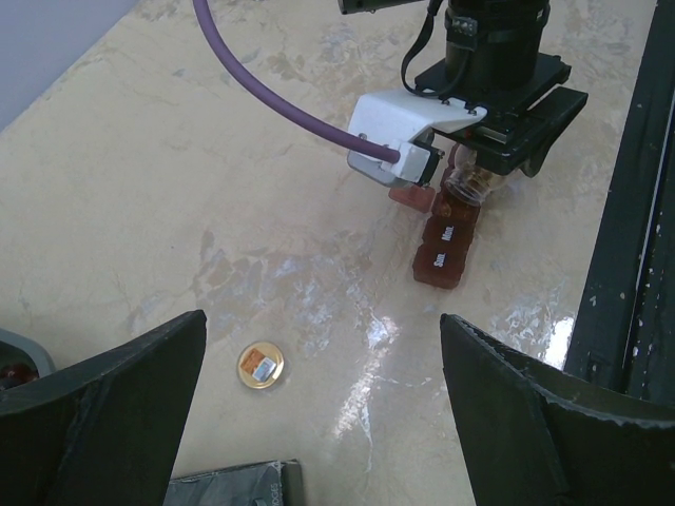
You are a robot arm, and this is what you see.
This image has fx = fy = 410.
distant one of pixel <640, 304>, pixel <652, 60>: pixel <652, 60>
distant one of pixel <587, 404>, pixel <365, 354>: pixel <365, 354>
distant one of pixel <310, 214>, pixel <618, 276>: pixel <310, 214>
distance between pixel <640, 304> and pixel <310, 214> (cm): 28.8
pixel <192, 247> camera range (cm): 40.3
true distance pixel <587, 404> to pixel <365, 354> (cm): 26.4
